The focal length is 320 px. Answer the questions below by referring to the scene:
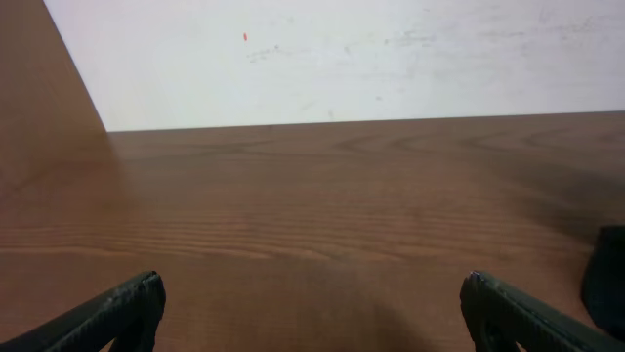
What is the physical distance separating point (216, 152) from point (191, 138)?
0.308 ft

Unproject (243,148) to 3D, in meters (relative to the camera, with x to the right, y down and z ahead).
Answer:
(-0.123, -0.050, 0.552)

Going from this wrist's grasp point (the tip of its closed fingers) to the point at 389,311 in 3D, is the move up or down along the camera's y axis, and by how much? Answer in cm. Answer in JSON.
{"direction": "down", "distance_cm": 7.9}

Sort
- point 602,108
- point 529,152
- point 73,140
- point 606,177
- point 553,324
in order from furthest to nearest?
point 73,140 → point 602,108 → point 529,152 → point 606,177 → point 553,324

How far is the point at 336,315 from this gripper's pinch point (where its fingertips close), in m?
0.19

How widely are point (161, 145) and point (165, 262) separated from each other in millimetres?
325

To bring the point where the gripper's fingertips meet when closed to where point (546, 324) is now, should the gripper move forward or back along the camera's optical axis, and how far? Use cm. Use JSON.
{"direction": "back", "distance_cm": 2.9}

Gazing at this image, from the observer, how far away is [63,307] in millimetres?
298

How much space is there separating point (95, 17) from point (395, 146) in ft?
1.87

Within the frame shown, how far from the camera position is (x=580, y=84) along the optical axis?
52.1 cm

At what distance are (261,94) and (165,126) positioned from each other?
0.740 feet

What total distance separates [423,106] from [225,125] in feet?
1.25

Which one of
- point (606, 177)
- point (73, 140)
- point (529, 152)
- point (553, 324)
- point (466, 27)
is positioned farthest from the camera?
point (73, 140)

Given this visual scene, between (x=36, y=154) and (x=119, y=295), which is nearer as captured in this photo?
(x=119, y=295)

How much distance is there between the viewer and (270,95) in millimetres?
592

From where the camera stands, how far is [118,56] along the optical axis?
589 mm

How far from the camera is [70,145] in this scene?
60.6 centimetres

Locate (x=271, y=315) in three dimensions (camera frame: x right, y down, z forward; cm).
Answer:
(-3.7, 11.9, 27.2)

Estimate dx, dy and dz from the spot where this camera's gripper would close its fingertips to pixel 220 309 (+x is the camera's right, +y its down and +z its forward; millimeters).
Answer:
(-83, 85, 186)

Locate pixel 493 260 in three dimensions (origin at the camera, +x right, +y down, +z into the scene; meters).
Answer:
(0.170, 0.080, 0.299)

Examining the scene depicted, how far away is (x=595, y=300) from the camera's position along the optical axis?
252 mm

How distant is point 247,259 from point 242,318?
0.07 meters

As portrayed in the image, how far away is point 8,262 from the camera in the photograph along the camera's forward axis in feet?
1.18

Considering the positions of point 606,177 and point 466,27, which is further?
point 466,27

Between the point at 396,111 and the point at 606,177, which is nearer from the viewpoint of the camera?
the point at 606,177

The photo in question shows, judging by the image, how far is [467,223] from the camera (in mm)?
345

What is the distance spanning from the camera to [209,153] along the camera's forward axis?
54.6cm
